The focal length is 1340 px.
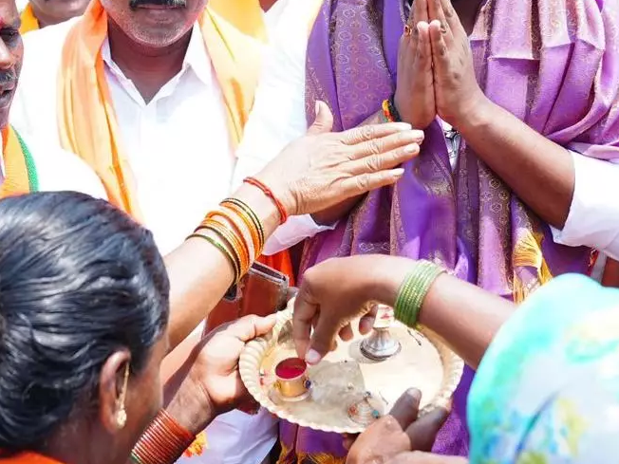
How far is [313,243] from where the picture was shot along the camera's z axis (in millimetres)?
2813

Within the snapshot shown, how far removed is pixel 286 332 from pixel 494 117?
0.56m

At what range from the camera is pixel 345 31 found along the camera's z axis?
2.72 metres

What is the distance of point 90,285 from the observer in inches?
69.9

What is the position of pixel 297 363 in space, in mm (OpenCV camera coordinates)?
(-21, 240, 2476)

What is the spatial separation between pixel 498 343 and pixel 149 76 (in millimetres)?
2024

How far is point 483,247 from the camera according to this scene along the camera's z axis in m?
2.59

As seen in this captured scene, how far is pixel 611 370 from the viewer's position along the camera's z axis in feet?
4.18

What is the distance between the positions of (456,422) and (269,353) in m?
0.39

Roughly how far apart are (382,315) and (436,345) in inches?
4.6

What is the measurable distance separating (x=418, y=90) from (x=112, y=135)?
945mm

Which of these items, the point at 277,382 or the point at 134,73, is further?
the point at 134,73

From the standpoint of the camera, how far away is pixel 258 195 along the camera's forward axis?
8.37 ft

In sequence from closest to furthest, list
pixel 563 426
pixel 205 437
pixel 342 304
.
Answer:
1. pixel 563 426
2. pixel 342 304
3. pixel 205 437

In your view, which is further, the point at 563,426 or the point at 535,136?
the point at 535,136

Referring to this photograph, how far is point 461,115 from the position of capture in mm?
2496

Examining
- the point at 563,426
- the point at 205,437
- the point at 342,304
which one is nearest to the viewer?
the point at 563,426

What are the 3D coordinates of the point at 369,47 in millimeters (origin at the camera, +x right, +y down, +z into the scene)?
(121, -370, 2679)

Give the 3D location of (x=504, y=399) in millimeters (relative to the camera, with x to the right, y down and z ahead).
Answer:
(197, 167, 1363)

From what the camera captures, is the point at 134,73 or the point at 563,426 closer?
the point at 563,426

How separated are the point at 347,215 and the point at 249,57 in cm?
79

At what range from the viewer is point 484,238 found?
2594 millimetres

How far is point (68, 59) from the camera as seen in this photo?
10.9 ft
